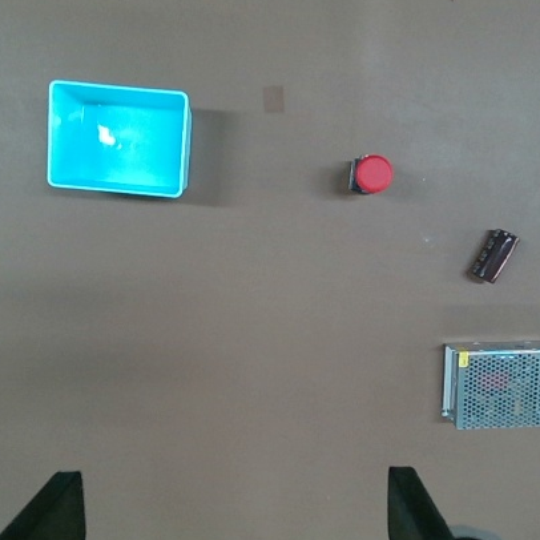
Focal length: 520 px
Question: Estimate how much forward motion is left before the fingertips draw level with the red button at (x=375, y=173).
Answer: Still 15.1 inches.

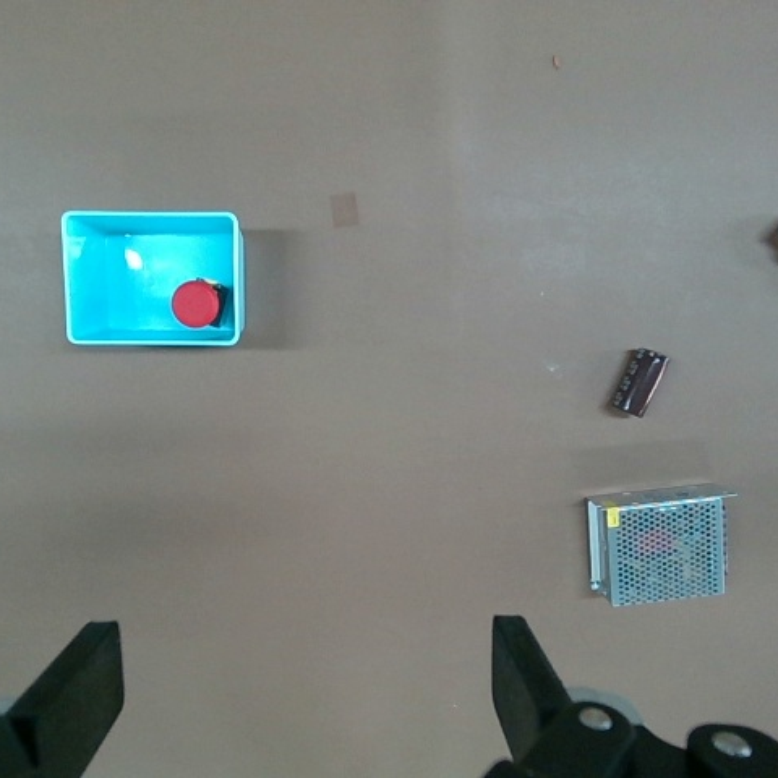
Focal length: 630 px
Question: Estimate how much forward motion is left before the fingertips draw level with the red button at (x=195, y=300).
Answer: Still 14.0 inches.

